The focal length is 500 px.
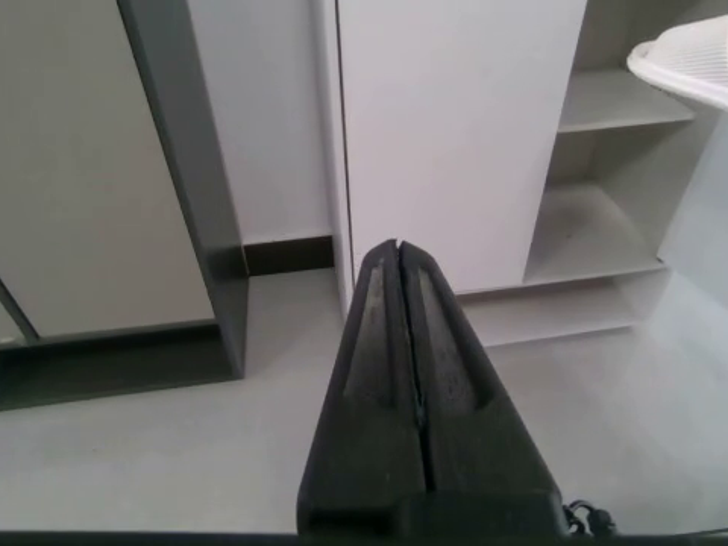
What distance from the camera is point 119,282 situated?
54.4cm

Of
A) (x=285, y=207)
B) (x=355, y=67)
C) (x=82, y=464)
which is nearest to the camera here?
(x=355, y=67)

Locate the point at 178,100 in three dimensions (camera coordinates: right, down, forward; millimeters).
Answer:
(-188, -174, 499)

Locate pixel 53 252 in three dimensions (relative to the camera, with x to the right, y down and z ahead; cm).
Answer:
(-32.2, -2.1, 50.8)

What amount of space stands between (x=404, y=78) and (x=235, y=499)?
482 mm

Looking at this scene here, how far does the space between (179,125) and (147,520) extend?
16.90 inches

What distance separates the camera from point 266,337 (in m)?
0.74

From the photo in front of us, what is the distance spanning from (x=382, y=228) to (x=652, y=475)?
1.408 ft

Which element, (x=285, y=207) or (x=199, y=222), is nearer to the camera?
(x=199, y=222)

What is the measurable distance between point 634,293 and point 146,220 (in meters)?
0.67

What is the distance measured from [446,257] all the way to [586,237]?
0.25 meters

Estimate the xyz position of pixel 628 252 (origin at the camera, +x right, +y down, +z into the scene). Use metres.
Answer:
(0.364, -0.028, 0.683)

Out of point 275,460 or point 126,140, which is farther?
point 275,460

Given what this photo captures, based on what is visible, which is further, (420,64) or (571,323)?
(571,323)

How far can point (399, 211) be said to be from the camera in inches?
21.41

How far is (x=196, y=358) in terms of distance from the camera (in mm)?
669

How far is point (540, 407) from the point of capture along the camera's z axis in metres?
0.65

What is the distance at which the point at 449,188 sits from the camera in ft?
1.75

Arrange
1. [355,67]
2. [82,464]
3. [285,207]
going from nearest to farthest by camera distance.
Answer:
[355,67] → [82,464] → [285,207]

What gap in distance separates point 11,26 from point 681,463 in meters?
0.80

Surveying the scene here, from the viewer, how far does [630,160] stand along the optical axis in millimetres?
711

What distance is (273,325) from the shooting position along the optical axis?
76.3 cm

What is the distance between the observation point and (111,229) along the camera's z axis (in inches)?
19.78
